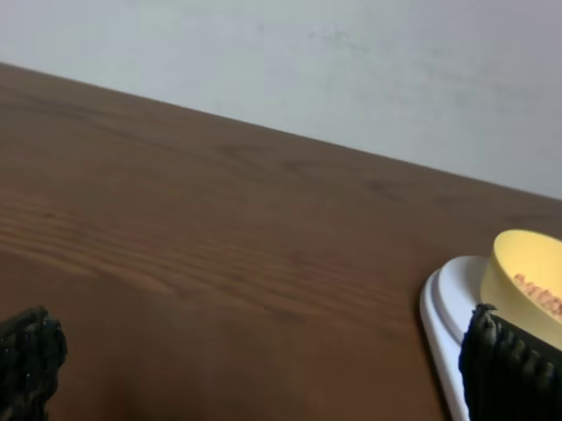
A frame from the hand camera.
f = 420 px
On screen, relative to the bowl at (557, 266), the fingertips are lower.
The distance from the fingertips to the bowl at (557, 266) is 35.5 cm.
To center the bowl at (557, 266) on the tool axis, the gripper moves 24.5 cm right and 14.0 cm down.
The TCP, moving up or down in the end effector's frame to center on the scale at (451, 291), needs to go 14.1 cm down.
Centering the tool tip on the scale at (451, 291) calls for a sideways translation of 14.3 cm right.
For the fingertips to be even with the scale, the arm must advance 18.6 cm.
